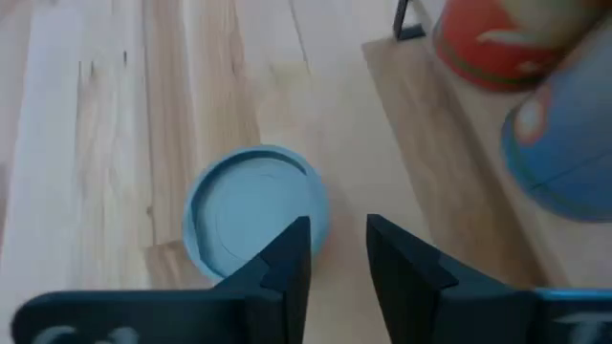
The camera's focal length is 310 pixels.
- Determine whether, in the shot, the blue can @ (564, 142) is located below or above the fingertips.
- The blue can @ (564, 142) appears above the fingertips in the shot.
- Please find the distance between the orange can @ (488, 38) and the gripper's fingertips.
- That's about 0.113 meters.
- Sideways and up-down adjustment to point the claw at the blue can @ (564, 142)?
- Move the gripper 0.090 meters to the right and 0.026 meters up.
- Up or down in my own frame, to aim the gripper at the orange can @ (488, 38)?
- For pointing at the orange can @ (488, 38), the required vertical shift in the tool frame is up.
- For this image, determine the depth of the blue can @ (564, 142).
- That's 0.120 meters.
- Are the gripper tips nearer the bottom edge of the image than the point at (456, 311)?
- No.
